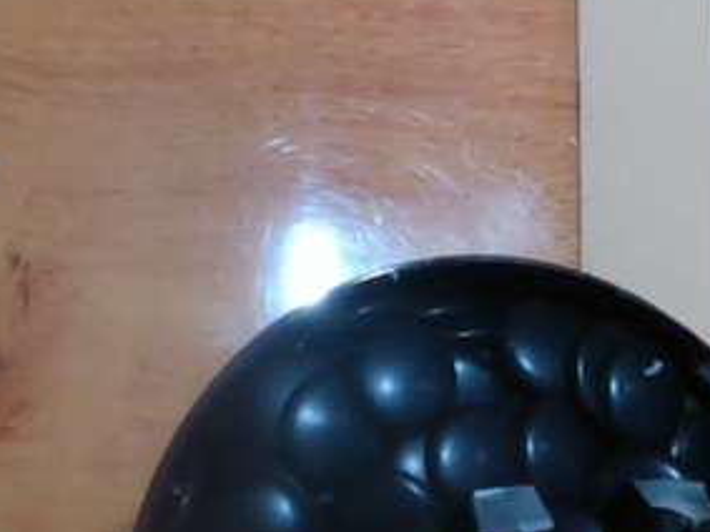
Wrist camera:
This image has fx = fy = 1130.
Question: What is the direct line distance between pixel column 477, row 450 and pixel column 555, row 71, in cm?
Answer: 10.0cm

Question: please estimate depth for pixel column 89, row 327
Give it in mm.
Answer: 252mm

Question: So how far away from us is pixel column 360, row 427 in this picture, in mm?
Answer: 218mm

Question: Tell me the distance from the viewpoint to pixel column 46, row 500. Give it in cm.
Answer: 24.6cm

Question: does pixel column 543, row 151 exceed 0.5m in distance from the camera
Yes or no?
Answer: no

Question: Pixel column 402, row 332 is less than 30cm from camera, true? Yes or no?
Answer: yes

